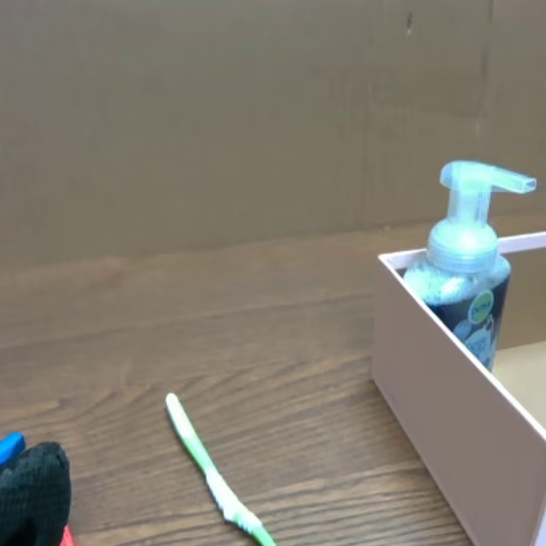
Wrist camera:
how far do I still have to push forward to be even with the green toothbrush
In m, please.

In the pointing direction, the distance still to close between the jaws and the green toothbrush is 0.123 m.

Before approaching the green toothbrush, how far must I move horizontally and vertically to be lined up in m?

To aim the arm at the green toothbrush, jog it 0.047 m left and 0.159 m down.

